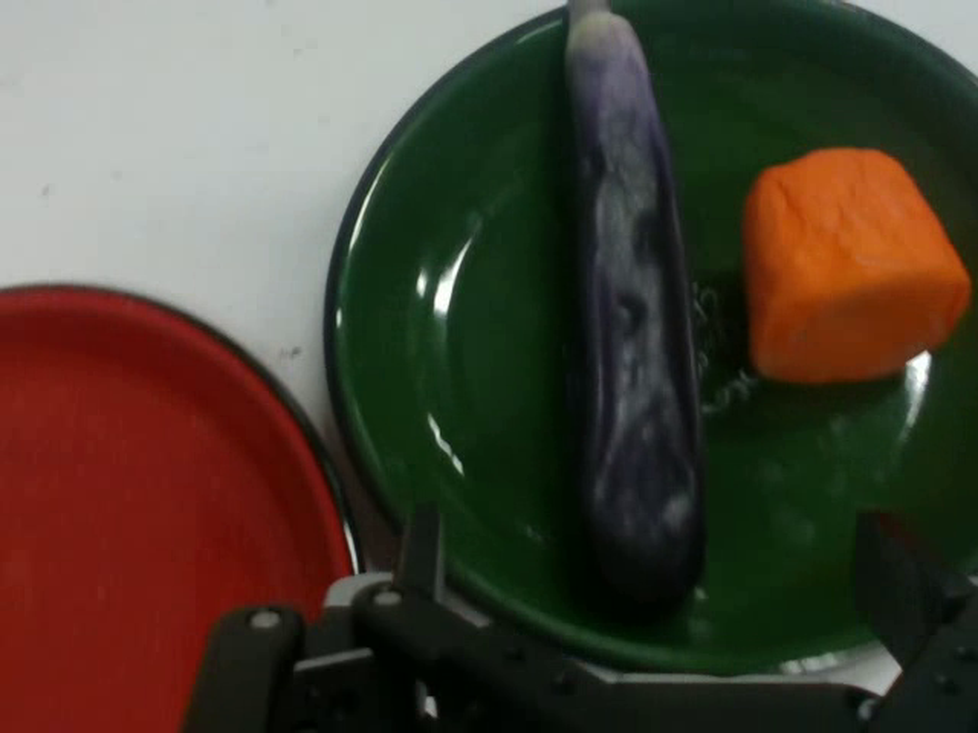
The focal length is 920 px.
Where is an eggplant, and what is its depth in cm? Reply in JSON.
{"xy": [631, 327], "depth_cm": 26.2}
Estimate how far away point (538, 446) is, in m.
0.293
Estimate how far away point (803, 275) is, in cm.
24.2
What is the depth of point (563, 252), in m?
0.313
